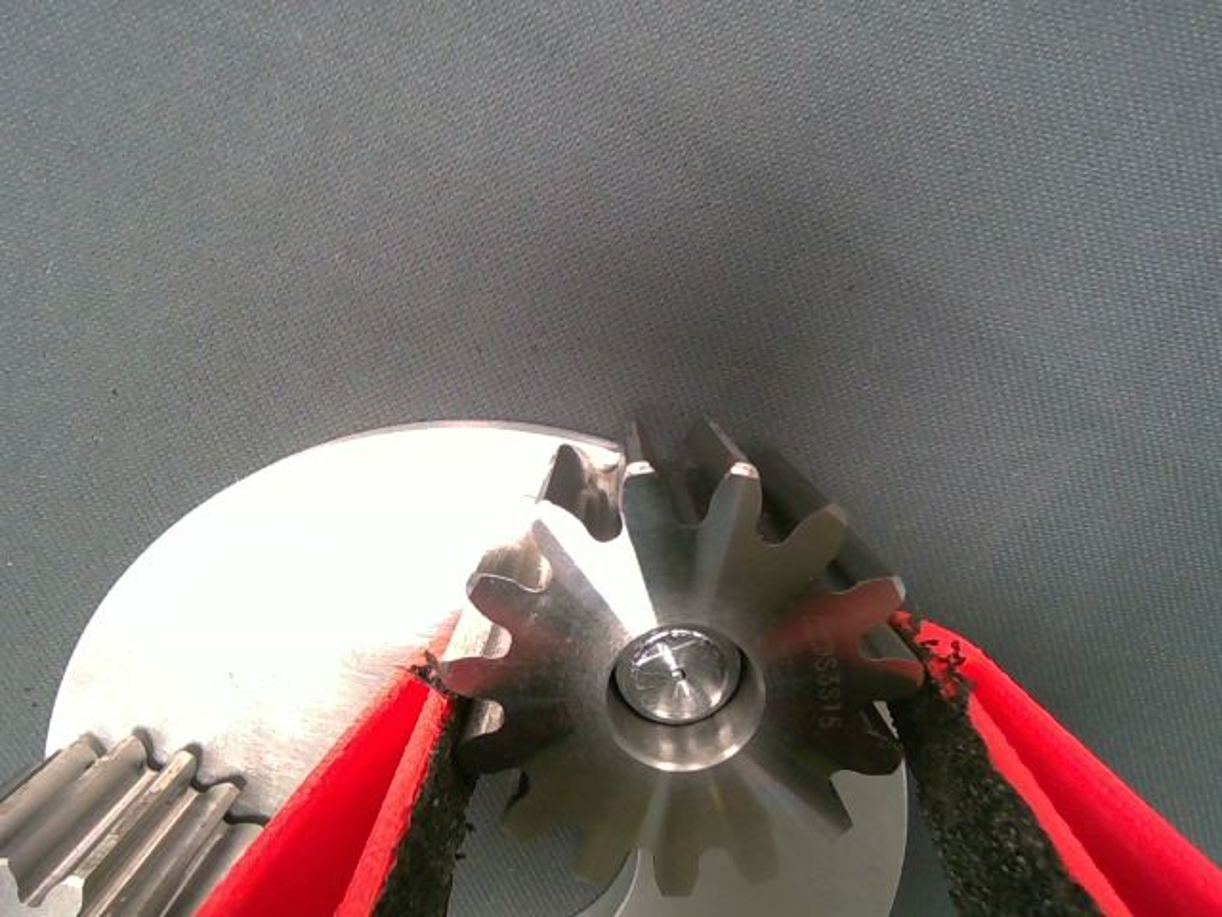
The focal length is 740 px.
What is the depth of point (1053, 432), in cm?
11.0
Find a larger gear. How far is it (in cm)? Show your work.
Position in the image: (688, 652)
Edge pixels: (501, 549), (829, 777)
Apparent size = sqrt((829 - 501)**2 + (777 - 549)**2) = 399 px
Physical size ~ 4.2 cm
Distance = focal length * physical size / apparent size = 740 * 4.2 / 399 = 7.8 cm
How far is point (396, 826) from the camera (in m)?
0.064
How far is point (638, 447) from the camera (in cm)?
7.5
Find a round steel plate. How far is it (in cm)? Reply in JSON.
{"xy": [287, 595], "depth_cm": 10.5}
